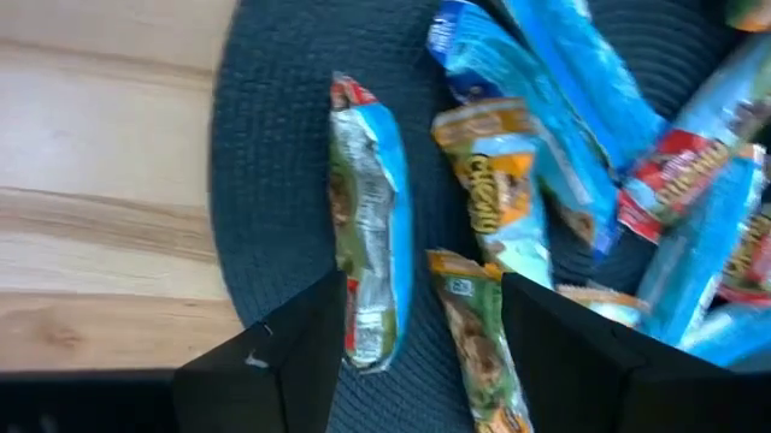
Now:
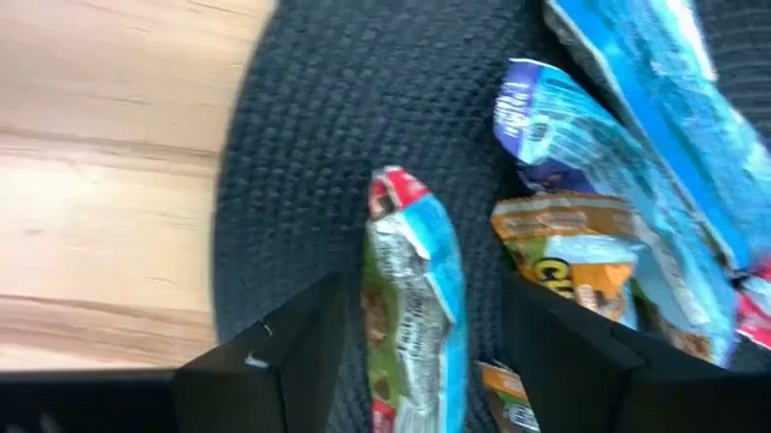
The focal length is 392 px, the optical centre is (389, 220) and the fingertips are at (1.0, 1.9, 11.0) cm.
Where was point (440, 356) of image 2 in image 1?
[388, 224]
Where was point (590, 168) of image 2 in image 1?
[501, 82]
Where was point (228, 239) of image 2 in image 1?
[222, 143]
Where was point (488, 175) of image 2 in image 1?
[427, 94]
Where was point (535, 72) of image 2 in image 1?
[458, 8]
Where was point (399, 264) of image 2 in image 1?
[356, 147]
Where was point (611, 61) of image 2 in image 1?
out of view
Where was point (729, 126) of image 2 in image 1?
[599, 51]
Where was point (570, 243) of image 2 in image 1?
[489, 141]
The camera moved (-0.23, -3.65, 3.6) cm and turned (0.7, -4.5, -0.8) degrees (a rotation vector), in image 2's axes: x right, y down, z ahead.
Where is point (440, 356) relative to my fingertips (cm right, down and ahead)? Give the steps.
Match in image 1: (388, 224)
Lens distortion: small
Without the rotation = (388, 224) rotated by (-0.7, 4.5, 0.8) degrees = (419, 229)
Disparity in y = 229 - 356 = -127 px
Pixels from centre = 229 - 220 = 9 px
Depth = (focal length × move down - pixels from centre × move ahead) / disparity = (392 × (-3.65) - 9 × 3.6) / (-127) = (-1430.8 - 32.4) / (-127) = -1463.2 / (-127) = 11.5 cm
Right of the camera = (x - centre x) × depth / focal length = (440 - 389) × 11.5 / 392 = 1.5 cm
Down from the camera = (y - centre y) × depth / focal length = (356 - 220) × 11.5 / 392 = 4.0 cm
Offset = (right, down, depth) - fingertips = (1.5, 4.0, 11.5) - (1.0, 1.9, 11.0) = (0.5, 2.1, 0.5) cm
Would closing now pinch that exact spot? no
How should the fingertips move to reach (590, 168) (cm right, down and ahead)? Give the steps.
Match in image 1: (501, 82)
Lens distortion: small
Without the rotation = (501, 82) rotated by (-0.7, 4.5, 0.8) degrees = (537, 86)
Disparity in y = 86 - 168 = -82 px
Pixels from centre = 86 - 220 = -134 px
Depth = (focal length × move down - pixels from centre × move ahead) / disparity = (392 × (-3.65) - (-134) × 3.6) / (-82) = (-1430.8 - (-482.4)) / (-82) = -948.4 / (-82) = 11.6 cm
Right of the camera = (x - centre x) × depth / focal length = (590 - 389) × 11.6 / 392 = 5.9 cm
Down from the camera = (y - centre y) × depth / focal length = (168 - 220) × 11.6 / 392 = -1.5 cm
Offset = (right, down, depth) - fingertips = (5.9, -1.5, 11.6) - (1.0, 1.9, 11.0) = (4.9, -3.4, 0.6) cm
Would closing now pinch that exact spot? no
